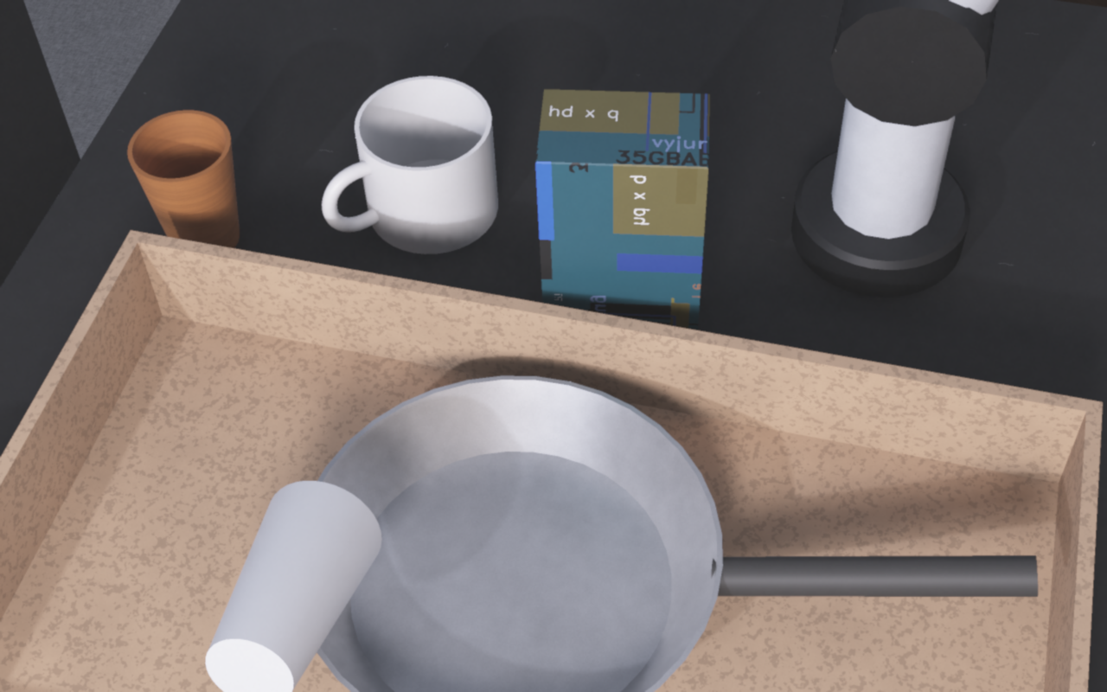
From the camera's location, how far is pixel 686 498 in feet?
3.034

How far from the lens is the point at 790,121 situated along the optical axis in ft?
3.841

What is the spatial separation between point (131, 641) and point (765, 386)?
39.9 centimetres

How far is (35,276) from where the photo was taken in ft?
3.593

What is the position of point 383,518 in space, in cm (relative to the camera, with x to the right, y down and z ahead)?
(-10.1, 10.3, 95.5)

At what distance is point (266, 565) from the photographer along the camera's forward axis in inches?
31.87

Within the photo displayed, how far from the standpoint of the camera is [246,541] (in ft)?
3.123

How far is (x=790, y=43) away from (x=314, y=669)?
61.4cm

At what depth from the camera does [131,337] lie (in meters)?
1.026

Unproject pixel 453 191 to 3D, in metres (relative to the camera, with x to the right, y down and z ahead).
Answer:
(-0.066, -0.102, 1.057)

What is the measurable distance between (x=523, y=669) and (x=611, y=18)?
56.8 centimetres

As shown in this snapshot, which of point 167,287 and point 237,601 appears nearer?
point 237,601

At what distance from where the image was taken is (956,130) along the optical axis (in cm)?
116.0

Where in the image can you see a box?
[623,202]

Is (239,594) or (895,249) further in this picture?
(895,249)

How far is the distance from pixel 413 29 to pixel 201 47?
16.5cm

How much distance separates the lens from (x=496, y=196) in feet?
3.653
